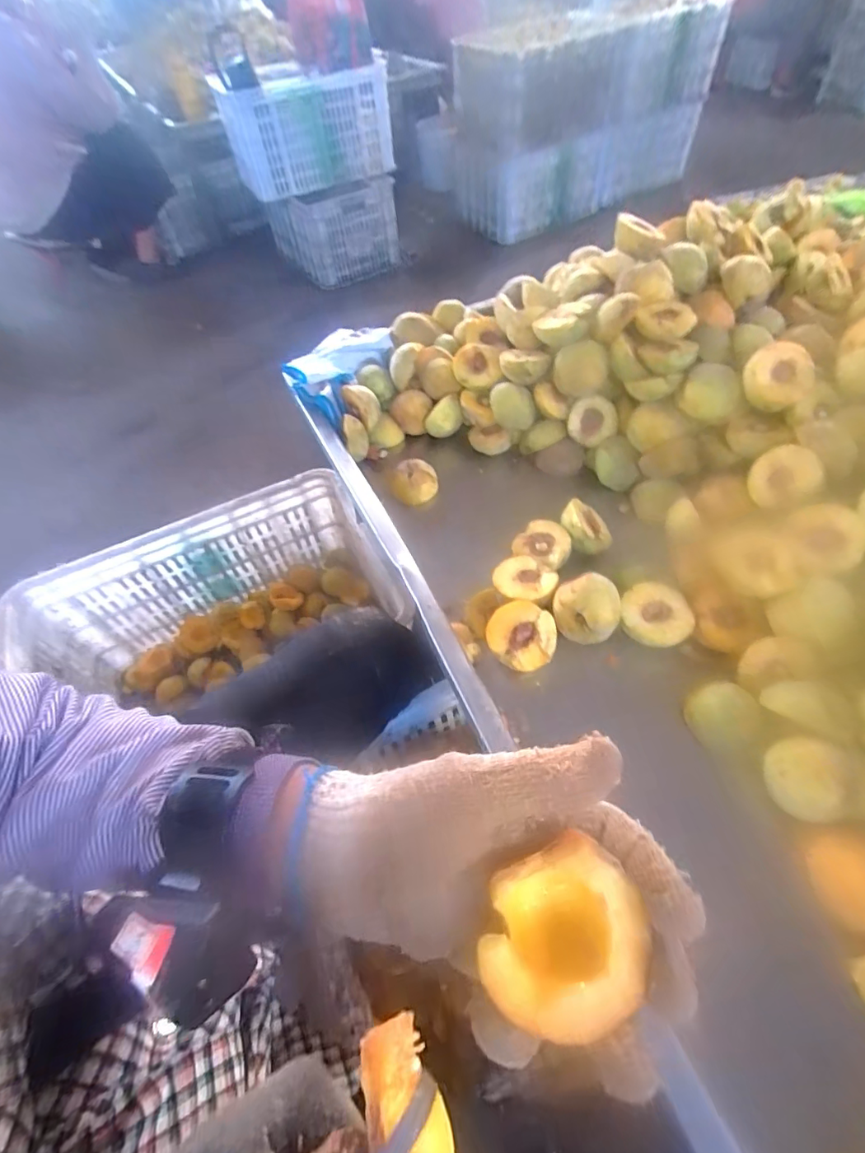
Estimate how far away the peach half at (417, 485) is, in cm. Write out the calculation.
Opposite edges: (414, 458), (414, 507)
Actual size ~ 6.1 cm
Size in the image = 507 - 458 = 49 px
Focal length ~ 490 px
Distance from the camera = focal length * actual size / size in the image = 490 * 6.1 / 49 = 61.0 cm
